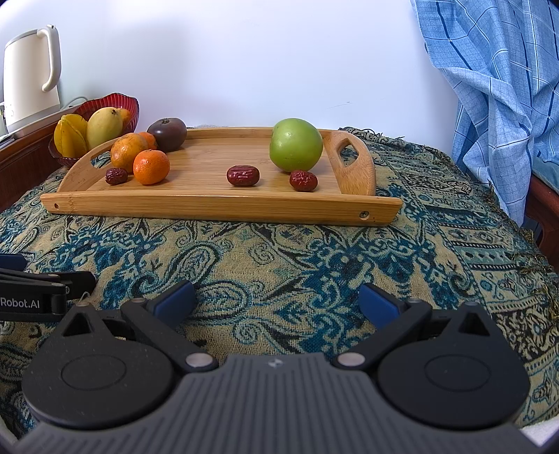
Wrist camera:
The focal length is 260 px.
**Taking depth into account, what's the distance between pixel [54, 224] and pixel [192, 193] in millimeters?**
182 mm

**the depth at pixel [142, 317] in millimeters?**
70 mm

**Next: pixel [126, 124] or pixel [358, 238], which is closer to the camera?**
pixel [358, 238]

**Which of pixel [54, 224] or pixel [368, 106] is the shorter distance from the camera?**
pixel [54, 224]

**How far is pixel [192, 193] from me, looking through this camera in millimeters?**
200 mm

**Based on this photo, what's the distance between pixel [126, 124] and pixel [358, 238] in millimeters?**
466 mm

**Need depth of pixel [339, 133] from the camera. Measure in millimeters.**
360 mm

